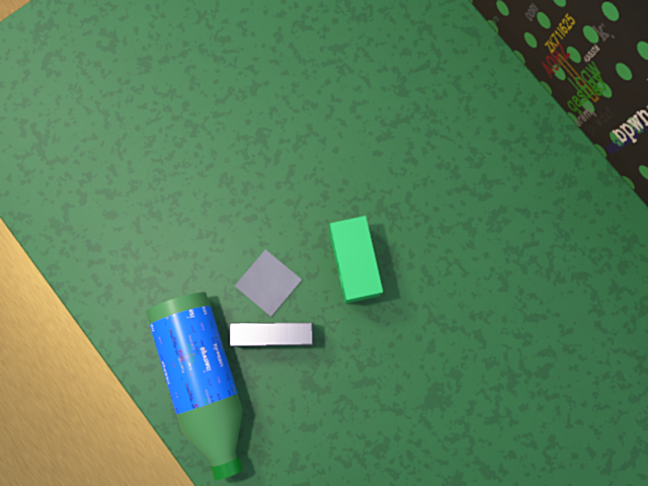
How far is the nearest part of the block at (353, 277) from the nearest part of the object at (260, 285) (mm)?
40
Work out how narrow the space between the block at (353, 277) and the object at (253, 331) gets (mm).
41
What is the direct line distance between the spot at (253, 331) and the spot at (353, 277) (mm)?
115
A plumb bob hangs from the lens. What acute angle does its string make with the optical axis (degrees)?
9
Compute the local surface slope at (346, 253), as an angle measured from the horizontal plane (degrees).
0
